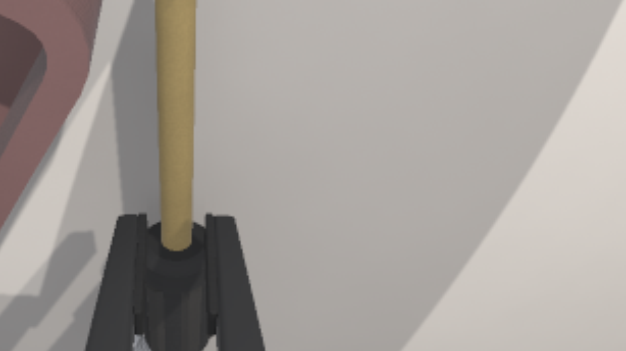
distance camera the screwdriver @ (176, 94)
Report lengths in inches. I'd say 4.9 inches.
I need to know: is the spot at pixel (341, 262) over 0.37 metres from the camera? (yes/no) No.
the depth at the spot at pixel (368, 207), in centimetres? Looks like 18.2 centimetres.
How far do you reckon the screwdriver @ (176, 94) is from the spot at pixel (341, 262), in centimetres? It comes to 9.4 centimetres.
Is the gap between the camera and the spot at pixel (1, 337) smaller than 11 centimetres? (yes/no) No.
